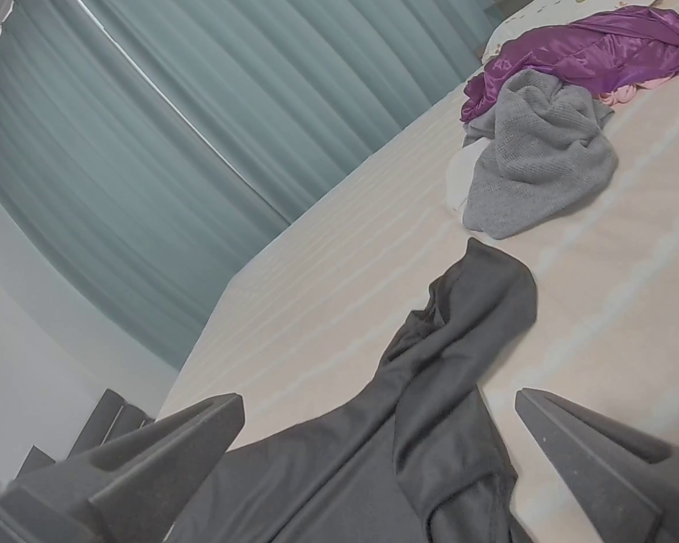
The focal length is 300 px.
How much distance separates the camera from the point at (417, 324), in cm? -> 24.9 cm
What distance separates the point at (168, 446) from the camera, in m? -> 0.061 m
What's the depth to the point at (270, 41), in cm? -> 116.4 cm
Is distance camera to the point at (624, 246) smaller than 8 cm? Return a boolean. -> false
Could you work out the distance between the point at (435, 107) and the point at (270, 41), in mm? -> 850 mm
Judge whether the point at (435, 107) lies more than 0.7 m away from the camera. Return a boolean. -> true
